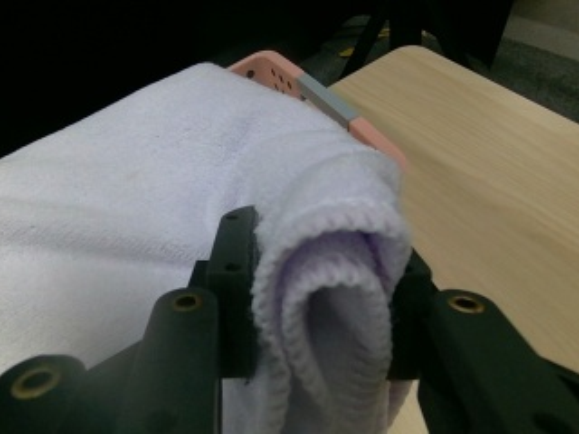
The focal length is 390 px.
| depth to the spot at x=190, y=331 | 6 centimeters |
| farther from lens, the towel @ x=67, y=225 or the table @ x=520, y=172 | the table |
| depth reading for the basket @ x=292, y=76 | 34 centimeters |
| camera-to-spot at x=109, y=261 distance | 13 centimeters |
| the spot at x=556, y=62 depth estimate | 129 centimeters |
